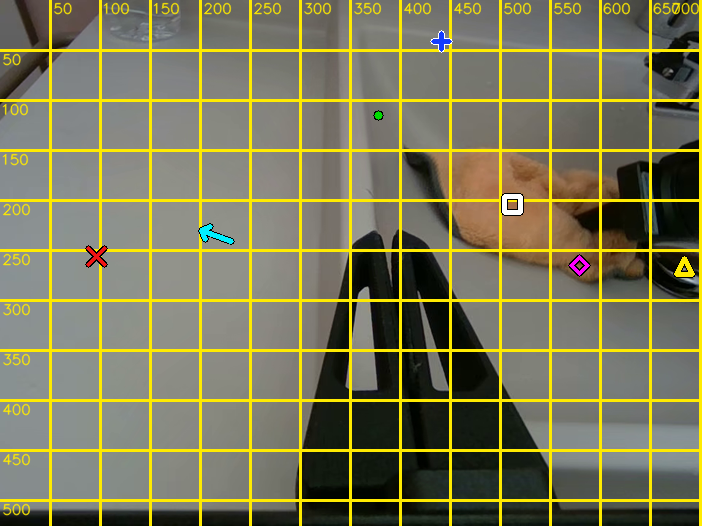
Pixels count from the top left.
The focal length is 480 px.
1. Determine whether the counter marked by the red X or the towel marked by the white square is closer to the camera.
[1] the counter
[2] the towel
[1] the counter
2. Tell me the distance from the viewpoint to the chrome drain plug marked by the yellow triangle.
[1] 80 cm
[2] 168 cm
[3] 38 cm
[3] 38 cm
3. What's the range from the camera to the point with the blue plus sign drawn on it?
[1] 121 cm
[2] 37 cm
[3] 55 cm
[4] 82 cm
[2] 37 cm
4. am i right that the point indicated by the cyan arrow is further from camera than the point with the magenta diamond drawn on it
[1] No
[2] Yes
[1] No
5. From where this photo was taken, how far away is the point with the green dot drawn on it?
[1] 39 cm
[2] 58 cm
[1] 39 cm
